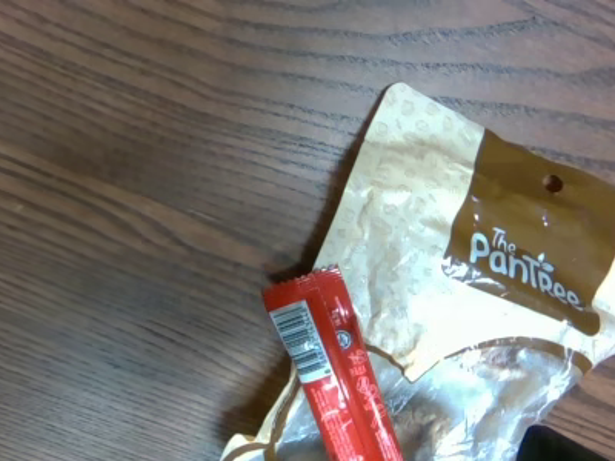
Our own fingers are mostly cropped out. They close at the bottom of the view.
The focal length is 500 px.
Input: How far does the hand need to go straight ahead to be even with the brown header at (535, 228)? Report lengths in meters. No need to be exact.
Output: 0.11 meters.
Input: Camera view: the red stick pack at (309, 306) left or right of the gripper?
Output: Right.
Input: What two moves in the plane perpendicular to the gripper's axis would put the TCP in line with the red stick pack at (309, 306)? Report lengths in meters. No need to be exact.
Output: 0.03 meters to the right, 0.03 meters down.
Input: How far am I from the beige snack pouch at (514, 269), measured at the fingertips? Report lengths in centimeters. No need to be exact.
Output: 15 centimeters.
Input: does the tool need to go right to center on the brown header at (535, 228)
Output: Yes.
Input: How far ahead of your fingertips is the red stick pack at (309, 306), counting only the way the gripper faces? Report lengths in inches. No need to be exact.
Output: 4 inches.
